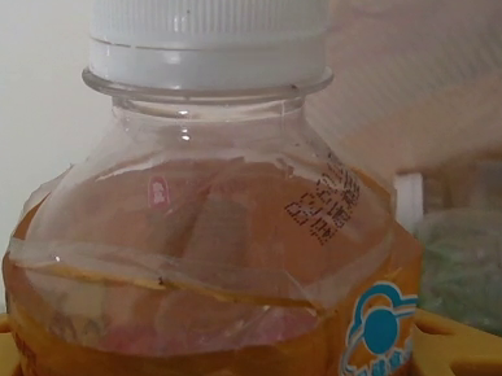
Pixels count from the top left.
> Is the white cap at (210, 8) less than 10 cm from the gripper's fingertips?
Yes.
